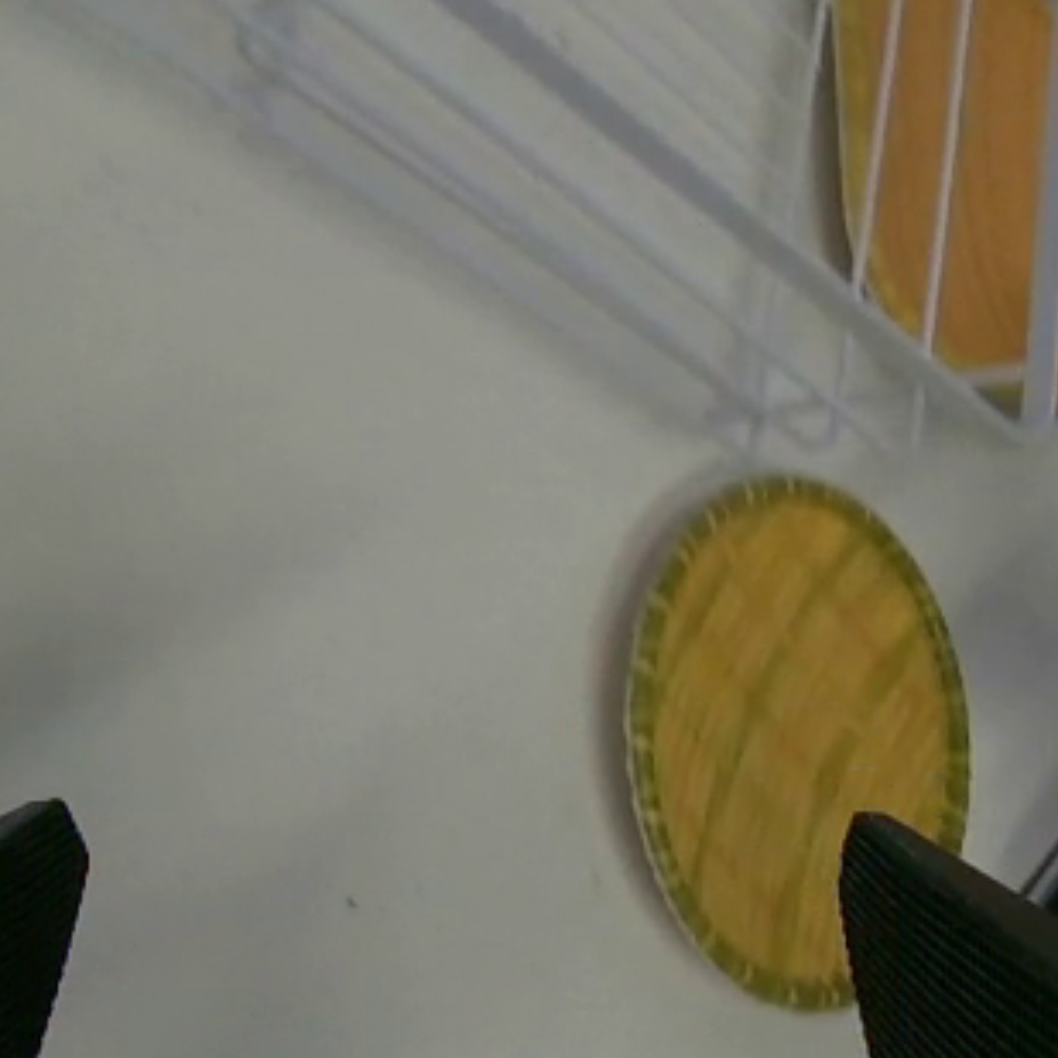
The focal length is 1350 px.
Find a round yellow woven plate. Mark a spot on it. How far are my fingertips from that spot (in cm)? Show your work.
Where the fingertips would meet: at (451, 829), depth ≈ 14.9 cm
Round yellow woven plate: at (796, 703), depth ≈ 46.2 cm
Forward = object depth - fingertip depth = 46.2 - 14.9 = 31.3 cm
Right of the fingertips ≈ 10.6 cm
Down from the fingertips ≈ -0.6 cm
Distance = √(forward² + right² + down²) = √(31.3² + 10.6² + (-0.6)²) = 33.1 cm
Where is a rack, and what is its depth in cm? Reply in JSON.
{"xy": [529, 121], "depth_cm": 41.5}
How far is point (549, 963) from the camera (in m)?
0.389
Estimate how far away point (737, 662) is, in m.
0.440
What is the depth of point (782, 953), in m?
0.435
